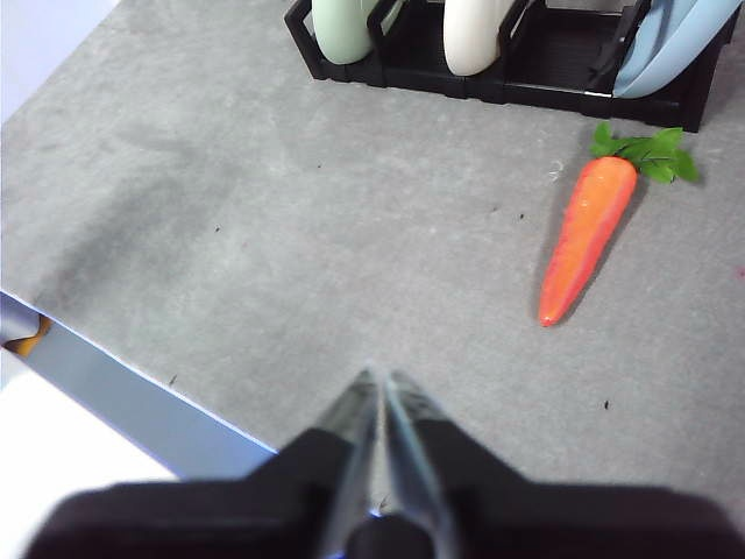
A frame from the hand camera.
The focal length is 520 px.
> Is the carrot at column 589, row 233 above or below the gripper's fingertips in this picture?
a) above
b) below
a
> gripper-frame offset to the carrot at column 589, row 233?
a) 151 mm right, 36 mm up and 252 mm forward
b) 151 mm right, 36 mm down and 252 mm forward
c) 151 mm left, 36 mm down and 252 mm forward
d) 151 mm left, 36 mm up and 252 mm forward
b
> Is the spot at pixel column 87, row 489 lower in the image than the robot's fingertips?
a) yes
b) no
a
